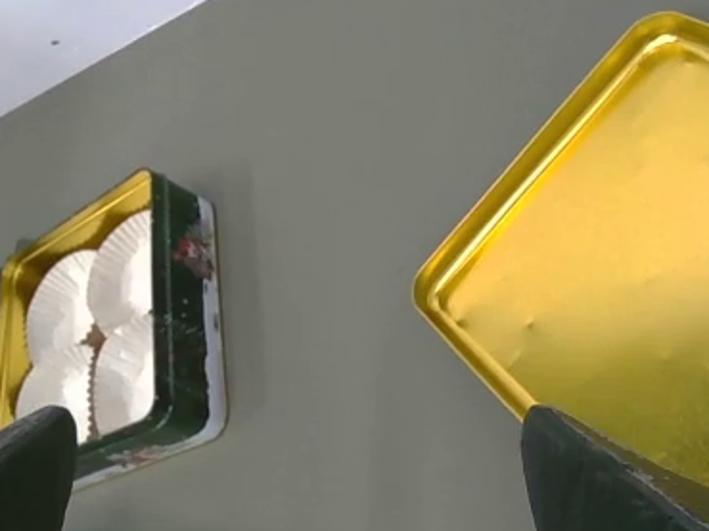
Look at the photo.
Q1. Which side edge of the image is the tray located at (692, 271) not close to, left or right?
A. left
B. right
A1. A.

Q2. For a narrow frame that holds only half the photo, right or left, which half should go in so the tray located at (692, 271) is excluded?
A. left
B. right
A2. A.

